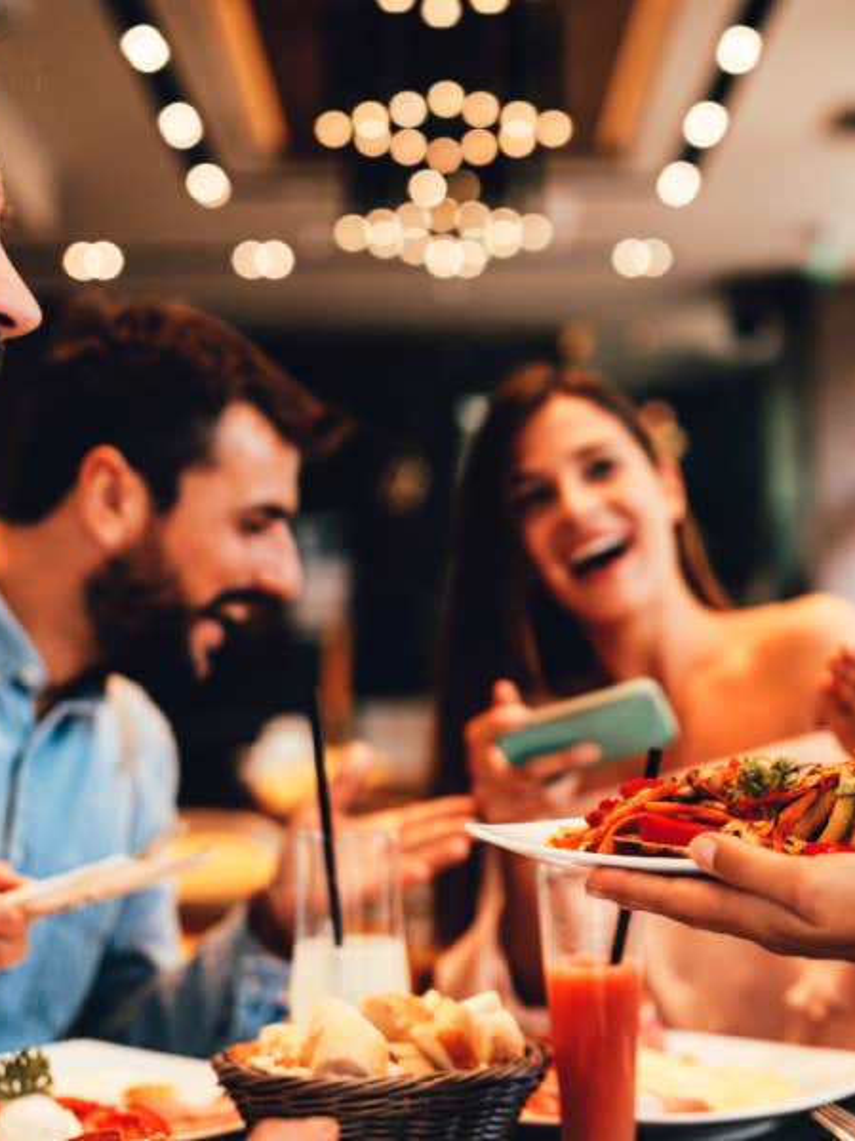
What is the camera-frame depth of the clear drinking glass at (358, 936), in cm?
195.7
